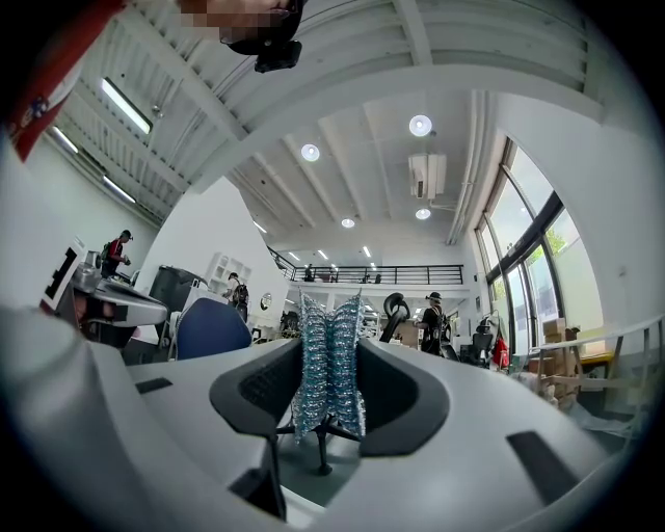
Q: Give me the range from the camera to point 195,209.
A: It's about 2445 mm away.
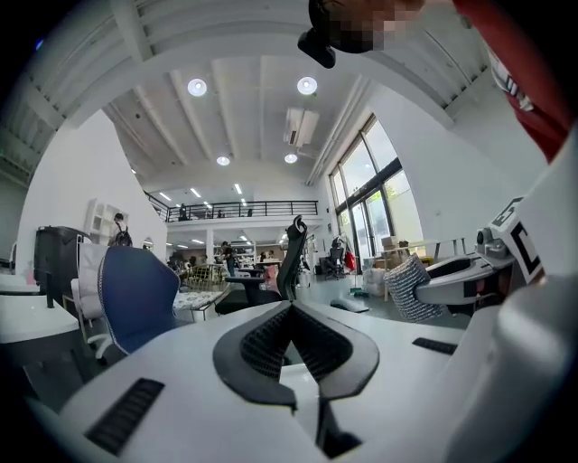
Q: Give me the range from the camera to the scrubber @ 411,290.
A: It's about 134 mm away.
